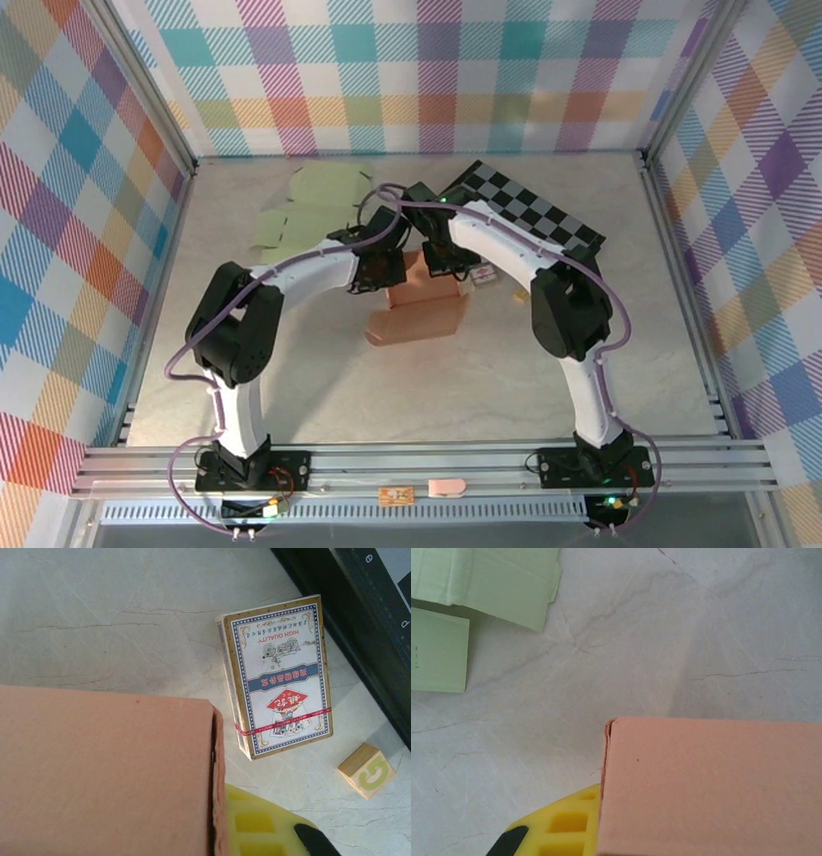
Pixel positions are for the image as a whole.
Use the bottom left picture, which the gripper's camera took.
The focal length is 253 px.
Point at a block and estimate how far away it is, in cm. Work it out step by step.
Location: (366, 770)
Edge pixels: (352, 754), (382, 786)
Apparent size = sqrt((382 - 352)^2 + (786 - 754)^2) = 44 px
True size: about 3.2 cm
Distance from the camera = focal length * true size / apparent size = 253 * 3.2 / 44 = 18.4 cm
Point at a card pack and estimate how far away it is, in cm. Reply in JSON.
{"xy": [279, 676], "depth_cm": 14.7}
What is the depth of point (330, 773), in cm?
19.4
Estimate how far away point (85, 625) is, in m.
0.14
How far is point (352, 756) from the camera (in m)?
0.19
